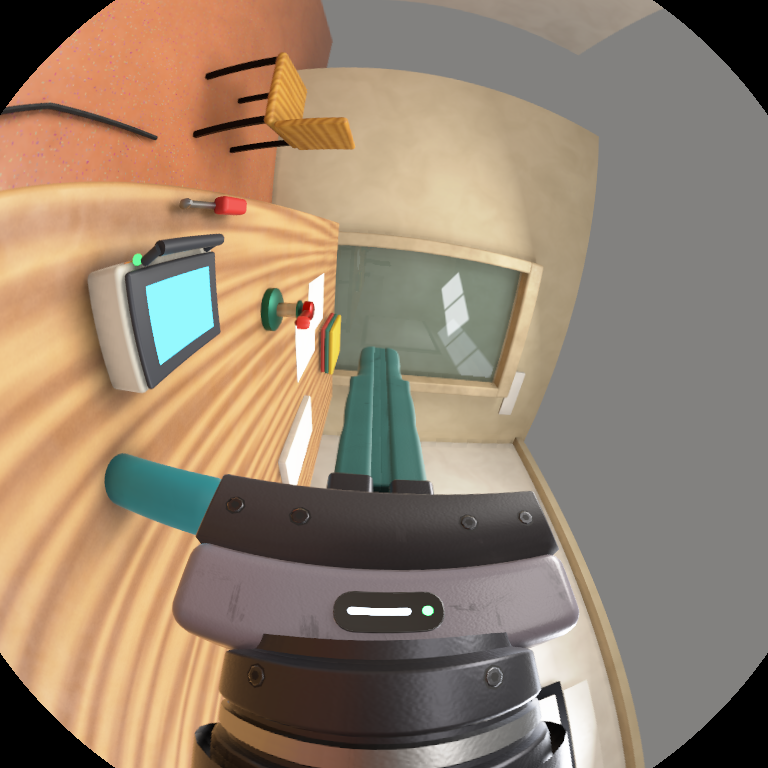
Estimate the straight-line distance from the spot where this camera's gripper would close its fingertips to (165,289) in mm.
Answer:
217

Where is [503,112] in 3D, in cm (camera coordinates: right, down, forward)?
(115.0, -261.2, 163.9)

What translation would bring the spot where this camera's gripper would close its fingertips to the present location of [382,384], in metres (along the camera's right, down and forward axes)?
(0.003, 0.014, -0.041)

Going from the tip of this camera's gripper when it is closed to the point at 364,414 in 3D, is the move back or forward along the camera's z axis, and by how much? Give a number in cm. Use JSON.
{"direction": "back", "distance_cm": 6.3}

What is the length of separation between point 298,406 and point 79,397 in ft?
3.100

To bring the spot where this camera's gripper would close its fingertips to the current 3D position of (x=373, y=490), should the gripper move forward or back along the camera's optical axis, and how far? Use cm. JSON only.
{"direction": "back", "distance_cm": 9.0}

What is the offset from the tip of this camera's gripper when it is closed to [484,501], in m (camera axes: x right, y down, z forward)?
(0.028, 0.043, -0.106)

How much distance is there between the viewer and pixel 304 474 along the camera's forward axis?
1260 mm

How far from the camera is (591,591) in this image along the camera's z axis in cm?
155.8

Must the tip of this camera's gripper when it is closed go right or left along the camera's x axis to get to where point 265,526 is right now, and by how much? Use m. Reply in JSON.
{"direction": "left", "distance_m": 0.021}

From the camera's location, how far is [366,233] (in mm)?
2167

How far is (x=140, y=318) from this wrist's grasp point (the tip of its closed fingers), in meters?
0.208

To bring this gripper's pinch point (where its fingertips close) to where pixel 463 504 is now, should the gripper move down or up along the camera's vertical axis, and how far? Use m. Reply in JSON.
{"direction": "down", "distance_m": 0.042}

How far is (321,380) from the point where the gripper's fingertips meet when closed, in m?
1.501

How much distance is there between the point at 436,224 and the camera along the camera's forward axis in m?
2.281

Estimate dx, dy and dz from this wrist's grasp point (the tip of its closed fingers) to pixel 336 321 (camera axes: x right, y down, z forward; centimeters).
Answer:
(-26.1, -33.4, 136.7)

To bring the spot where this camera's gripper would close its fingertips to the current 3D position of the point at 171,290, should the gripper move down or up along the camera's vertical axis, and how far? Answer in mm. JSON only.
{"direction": "up", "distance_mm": 76}

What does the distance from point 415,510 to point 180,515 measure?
23.3cm

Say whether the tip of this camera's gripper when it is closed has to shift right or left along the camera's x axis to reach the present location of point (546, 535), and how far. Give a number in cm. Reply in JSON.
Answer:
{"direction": "right", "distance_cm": 4.1}

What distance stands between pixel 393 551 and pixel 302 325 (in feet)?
1.858
